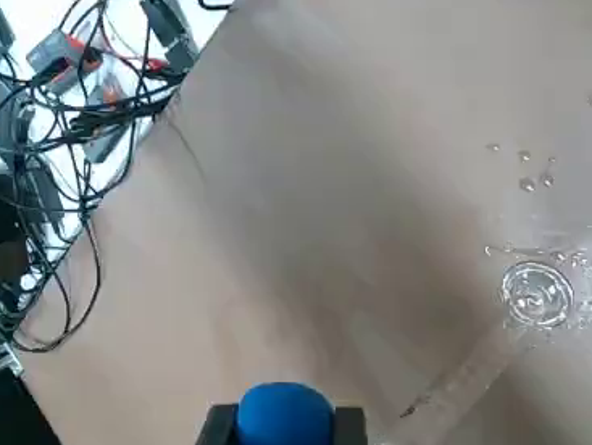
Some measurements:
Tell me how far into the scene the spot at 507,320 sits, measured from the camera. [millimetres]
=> 540
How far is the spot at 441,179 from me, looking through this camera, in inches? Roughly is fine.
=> 21
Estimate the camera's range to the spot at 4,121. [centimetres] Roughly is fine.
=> 94
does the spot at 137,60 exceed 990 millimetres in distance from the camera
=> no
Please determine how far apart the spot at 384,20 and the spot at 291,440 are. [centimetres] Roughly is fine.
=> 45
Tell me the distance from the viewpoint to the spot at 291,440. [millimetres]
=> 133
